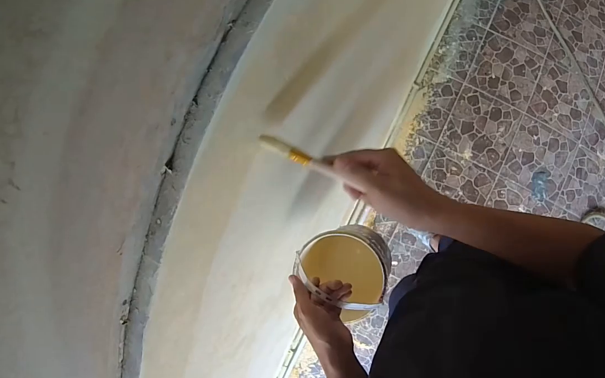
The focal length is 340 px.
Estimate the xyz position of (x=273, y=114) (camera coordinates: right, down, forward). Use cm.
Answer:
(-4.0, -9.7, 44.4)

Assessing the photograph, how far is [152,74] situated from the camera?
27.2 centimetres

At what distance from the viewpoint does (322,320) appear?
441 millimetres

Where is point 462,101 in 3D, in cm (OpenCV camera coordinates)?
(65.2, -36.9, 127.8)

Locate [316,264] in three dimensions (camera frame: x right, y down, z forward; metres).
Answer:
(0.036, 0.205, 0.910)

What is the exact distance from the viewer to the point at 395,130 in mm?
1345

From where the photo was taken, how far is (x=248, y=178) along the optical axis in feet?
1.557

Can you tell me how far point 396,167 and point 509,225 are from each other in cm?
14.3

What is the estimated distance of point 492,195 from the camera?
4.096 ft

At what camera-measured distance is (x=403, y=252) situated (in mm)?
1381

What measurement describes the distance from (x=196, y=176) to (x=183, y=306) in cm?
20.0

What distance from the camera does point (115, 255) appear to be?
1.076 ft

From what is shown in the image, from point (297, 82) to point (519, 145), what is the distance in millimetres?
1151

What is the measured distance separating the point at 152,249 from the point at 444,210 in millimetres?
333

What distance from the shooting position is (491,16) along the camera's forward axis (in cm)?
121.1

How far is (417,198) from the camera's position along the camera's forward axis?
1.148ft

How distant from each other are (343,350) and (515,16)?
152.5cm
